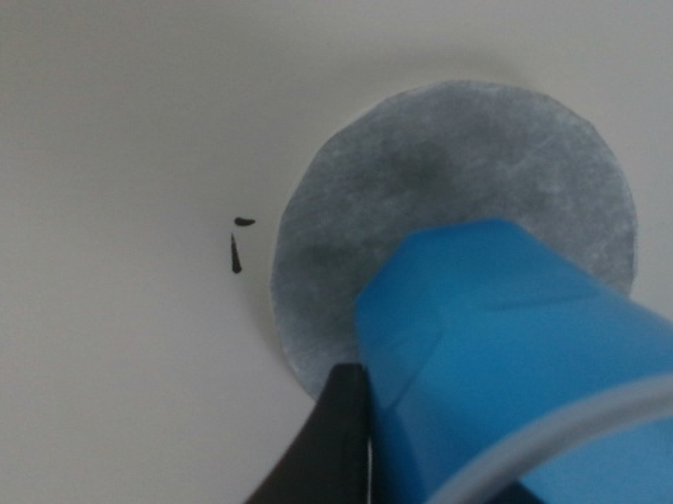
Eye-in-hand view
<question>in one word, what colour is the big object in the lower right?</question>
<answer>blue</answer>
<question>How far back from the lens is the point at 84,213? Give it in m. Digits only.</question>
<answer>0.140</answer>
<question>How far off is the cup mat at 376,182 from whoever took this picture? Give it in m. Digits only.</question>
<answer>0.127</answer>
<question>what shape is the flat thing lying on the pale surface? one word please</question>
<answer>round</answer>
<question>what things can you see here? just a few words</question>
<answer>a blue cup-like object, a grey disc, two small dark marks, a black gripper part</answer>
